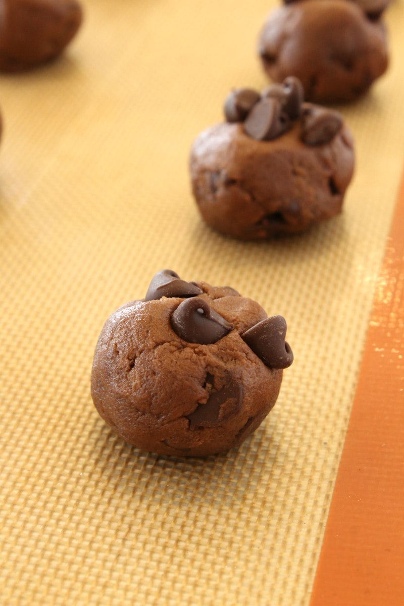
Checking: how far is the shiny chocolate chip located at (199, 322) from the chocolate cookie dough ball located at (188, 367)?
A) 1 cm
B) 2 cm
C) 5 cm
D) 3 cm
A
Would you mind estimating how wide the shiny chocolate chip located at (199, 322) is? I need it in cm.
1 cm
width of the chocolate cookie dough ball located at (188, 367)?
A) 4 cm
B) 8 cm
C) 2 cm
D) 1 cm
A
